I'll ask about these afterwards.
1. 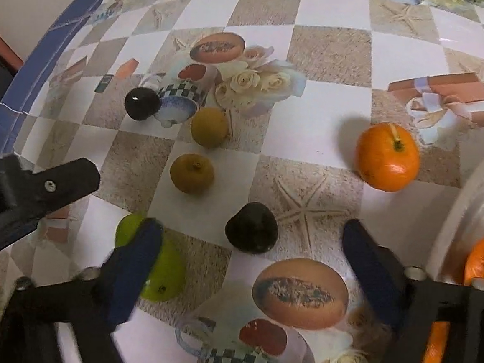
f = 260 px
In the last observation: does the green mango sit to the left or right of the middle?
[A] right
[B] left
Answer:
[B] left
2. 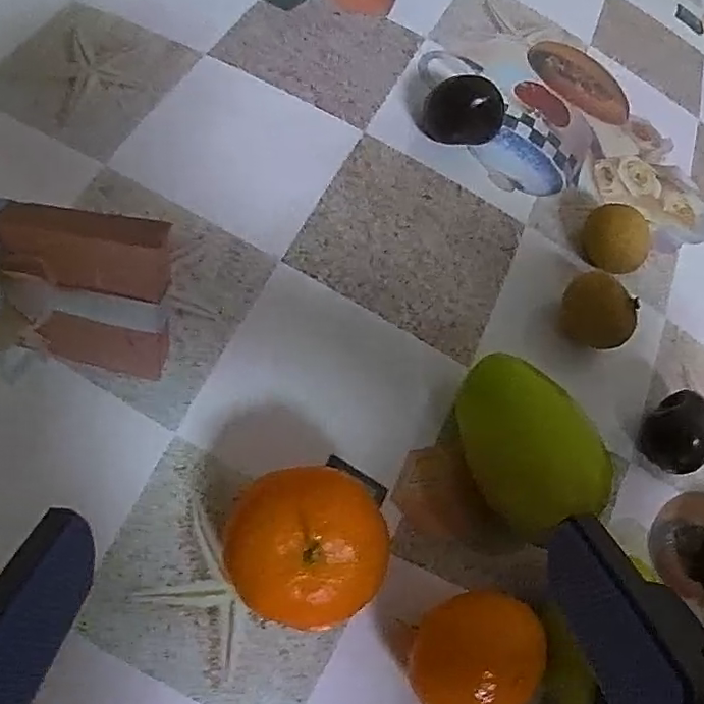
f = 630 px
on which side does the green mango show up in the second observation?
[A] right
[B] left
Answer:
[A] right
